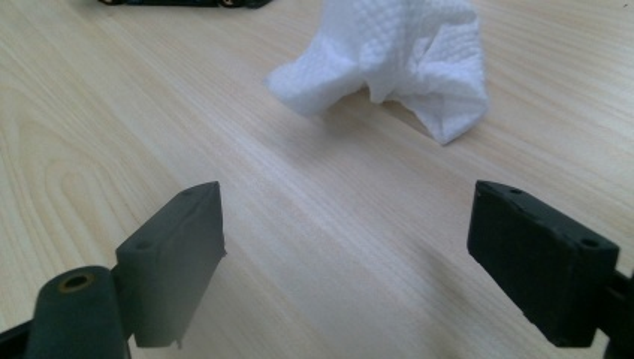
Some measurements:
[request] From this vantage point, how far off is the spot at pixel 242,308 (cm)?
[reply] 11.5
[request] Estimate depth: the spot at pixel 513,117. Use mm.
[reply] 152
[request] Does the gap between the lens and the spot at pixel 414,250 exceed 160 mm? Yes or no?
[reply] No.
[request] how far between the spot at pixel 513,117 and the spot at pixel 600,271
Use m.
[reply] 0.109
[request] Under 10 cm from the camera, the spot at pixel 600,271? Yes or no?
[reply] Yes.
